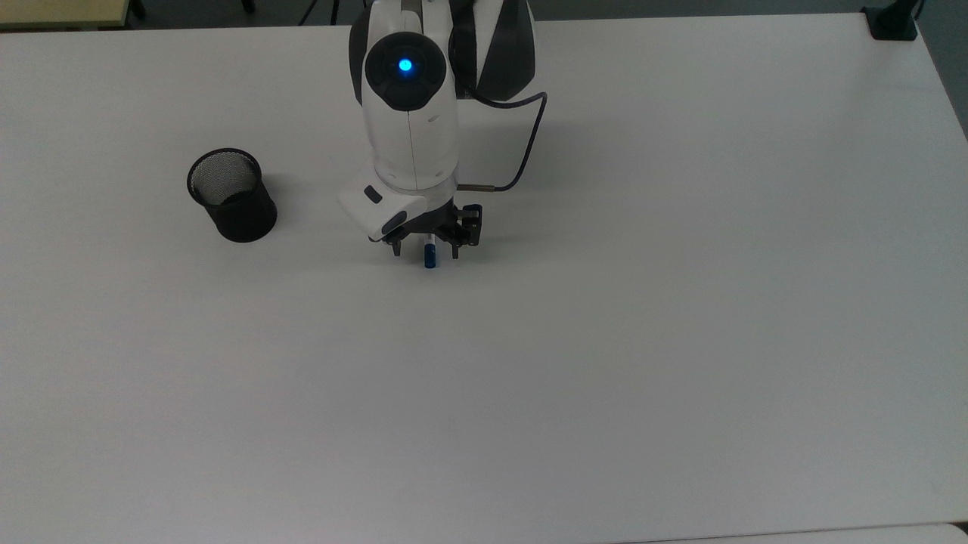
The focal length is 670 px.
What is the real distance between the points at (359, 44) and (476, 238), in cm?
28.0
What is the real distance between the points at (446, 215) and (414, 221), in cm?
3.9
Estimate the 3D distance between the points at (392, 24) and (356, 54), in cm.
4.8
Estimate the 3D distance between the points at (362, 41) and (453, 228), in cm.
26.8
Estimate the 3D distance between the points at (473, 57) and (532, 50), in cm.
5.8
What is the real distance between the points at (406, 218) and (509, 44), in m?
0.198
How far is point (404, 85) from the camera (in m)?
0.558
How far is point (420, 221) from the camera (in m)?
0.735
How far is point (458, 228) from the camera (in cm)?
84.1
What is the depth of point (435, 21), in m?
0.623
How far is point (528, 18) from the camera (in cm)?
63.9
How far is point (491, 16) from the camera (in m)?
0.627
